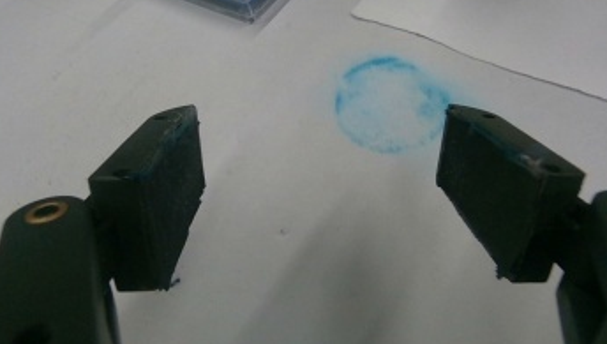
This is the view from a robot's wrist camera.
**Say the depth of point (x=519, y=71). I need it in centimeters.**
15.5 centimeters

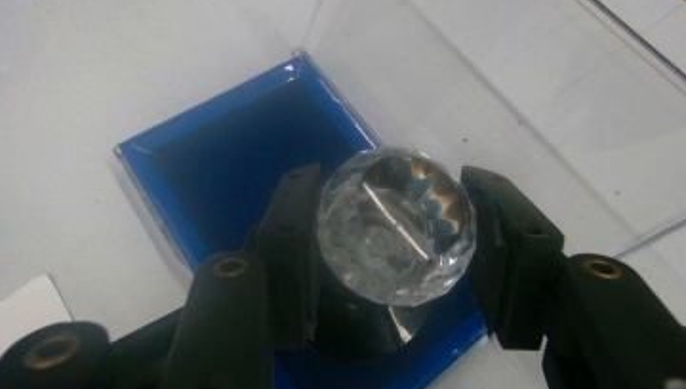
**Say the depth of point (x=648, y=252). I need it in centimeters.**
17.4 centimeters

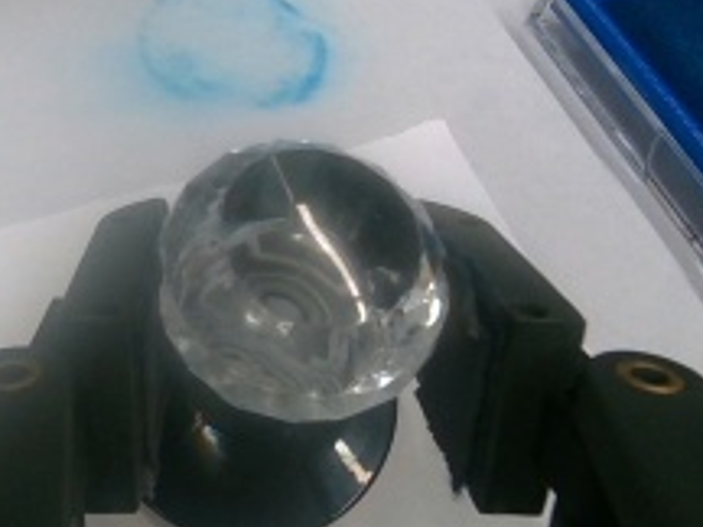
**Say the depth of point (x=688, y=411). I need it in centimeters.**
7.0 centimeters

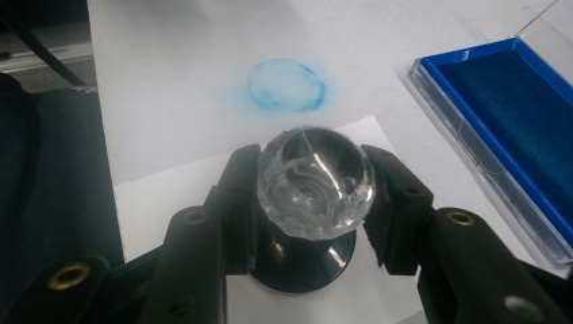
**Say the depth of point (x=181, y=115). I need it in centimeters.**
16.5 centimeters

